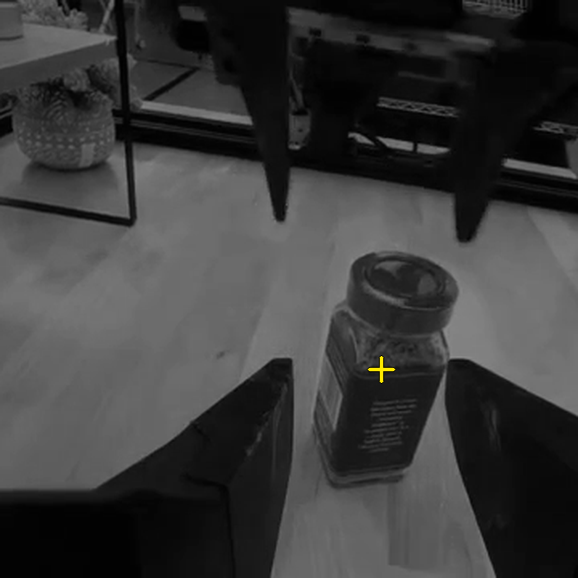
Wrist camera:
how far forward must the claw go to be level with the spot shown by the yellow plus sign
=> Around 8.2 cm to go.
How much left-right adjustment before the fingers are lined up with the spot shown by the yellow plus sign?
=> Estimate: 1.1 cm to the right.
